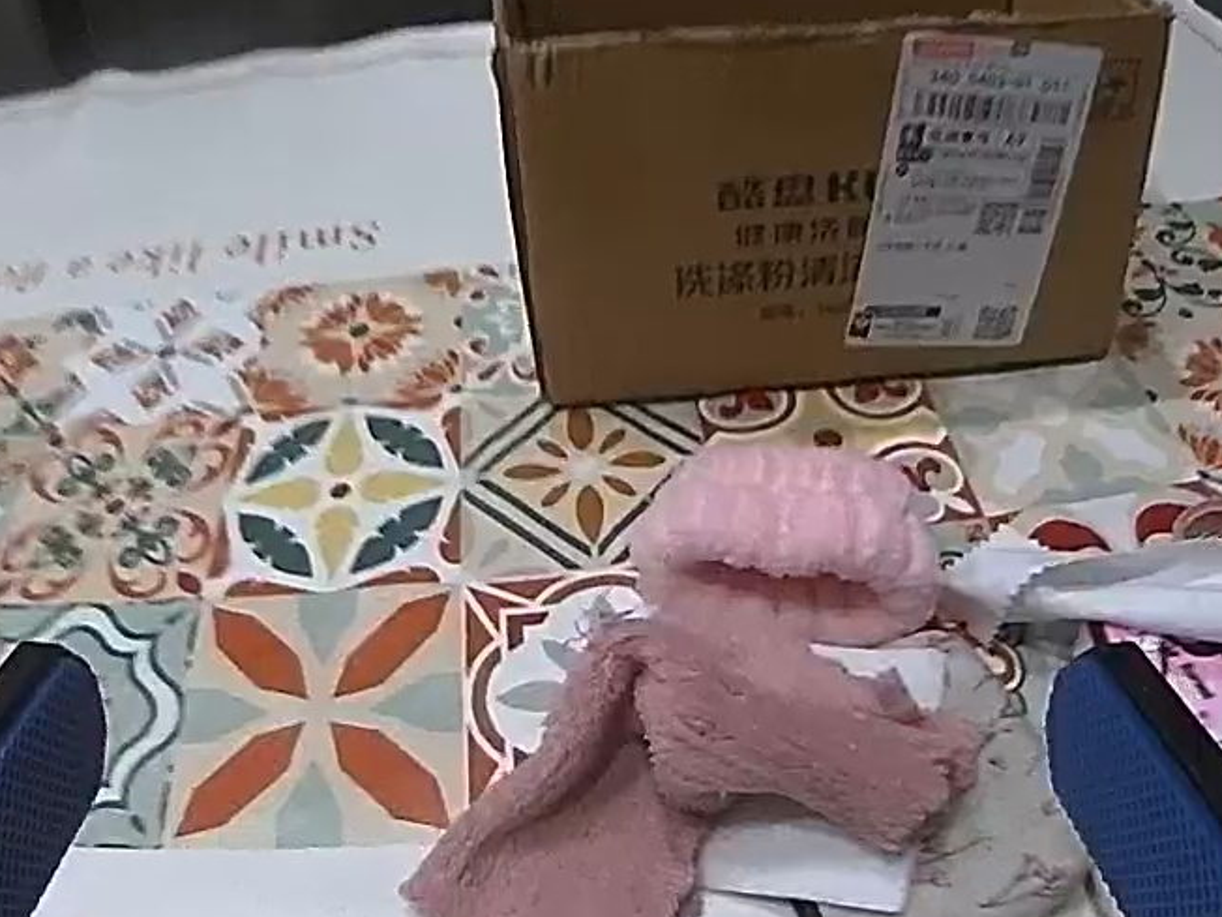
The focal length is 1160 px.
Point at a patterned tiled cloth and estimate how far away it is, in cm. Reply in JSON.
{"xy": [312, 526], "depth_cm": 40.0}
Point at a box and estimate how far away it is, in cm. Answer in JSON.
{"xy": [801, 145], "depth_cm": 37.2}
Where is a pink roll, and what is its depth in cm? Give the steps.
Location: (801, 542)
Edge pixels: (636, 522), (937, 557)
Apparent size = sqrt((937 - 636)**2 + (557 - 522)**2) = 303 px
Physical size ~ 8.7 cm
Depth = focal length * physical size / apparent size = 1160 * 8.7 / 303 = 33.3 cm
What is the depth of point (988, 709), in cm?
28.2
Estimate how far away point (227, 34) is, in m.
2.71
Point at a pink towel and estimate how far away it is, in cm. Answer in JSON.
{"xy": [572, 865], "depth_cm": 27.3}
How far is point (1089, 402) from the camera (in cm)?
41.8
